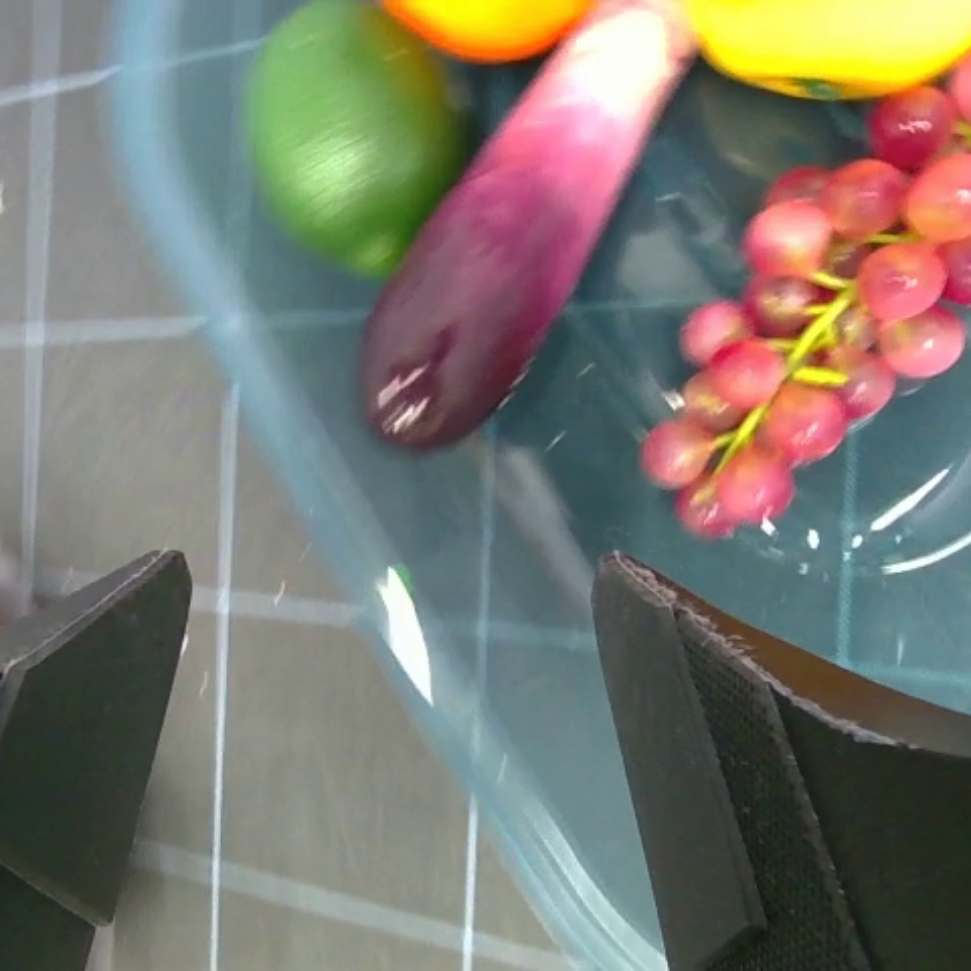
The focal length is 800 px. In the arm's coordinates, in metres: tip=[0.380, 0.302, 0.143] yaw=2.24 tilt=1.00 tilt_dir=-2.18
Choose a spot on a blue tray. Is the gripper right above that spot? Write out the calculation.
Blue tray: at (899, 571)
Spot straight below the gripper: (545, 560)
Offset right in the image ≈ 0.102 m
Offset up in the image ≈ -0.002 m
Image right, in the arm's axes = (cos(yaw), sin(yaw)) = (cos(2.24), sin(2.24)) = (-0.620, 0.784)
Image up, in the arm's axes = (-sin(yaw), cos(yaw)) = (-0.784, -0.620)
Move = offset right × image right + offset up × image up = 0.102 × (-0.620, 0.784) + (-0.002) × (-0.784, -0.620) = (-0.062, 0.081) m
New position = tip + move = (0.380, 0.302) + (-0.062, 0.081) = (0.318, 0.383) m
Length of the move = √((-0.062)² + 0.081²) = 0.102 m
Lined up (within 0.02 m)? 0.102 ≥ 0.02, so no
